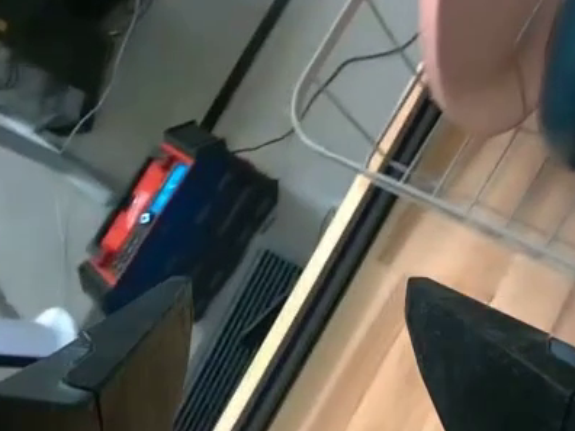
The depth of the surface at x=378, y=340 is 0.4 m.
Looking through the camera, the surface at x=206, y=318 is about 1.4 m away.
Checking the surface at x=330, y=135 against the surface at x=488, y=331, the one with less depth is the surface at x=488, y=331.
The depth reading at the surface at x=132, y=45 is 2.0 m.
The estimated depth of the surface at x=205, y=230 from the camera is 1.3 m.
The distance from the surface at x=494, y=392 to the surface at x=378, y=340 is 0.3 m.
